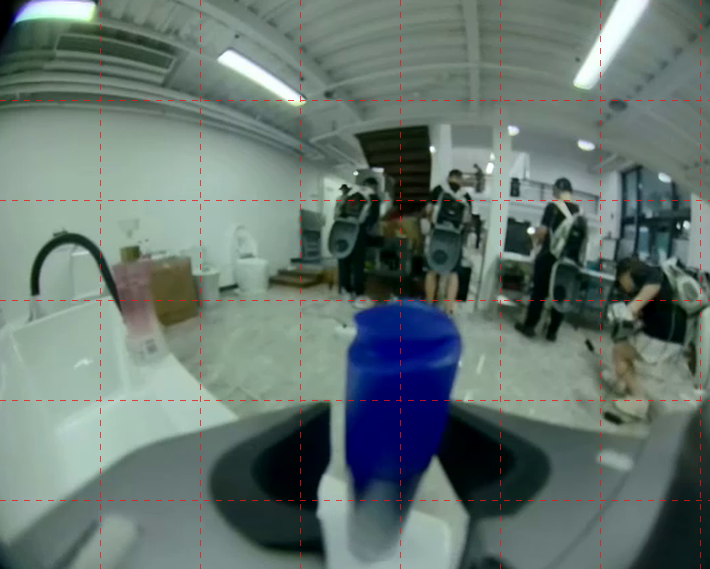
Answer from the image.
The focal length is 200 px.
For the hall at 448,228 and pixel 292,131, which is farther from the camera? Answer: Pixel 292,131.
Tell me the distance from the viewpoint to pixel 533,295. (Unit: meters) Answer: ~1.53 meters.
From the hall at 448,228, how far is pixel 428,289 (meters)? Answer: ~0.72 meters.
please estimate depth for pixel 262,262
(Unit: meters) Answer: ~2.87 meters.
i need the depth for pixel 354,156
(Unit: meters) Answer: ~4.15 meters.
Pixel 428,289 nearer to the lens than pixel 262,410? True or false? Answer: False.
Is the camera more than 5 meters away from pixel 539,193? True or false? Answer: True.
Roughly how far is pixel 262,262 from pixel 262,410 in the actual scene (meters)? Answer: ~2.39 meters.
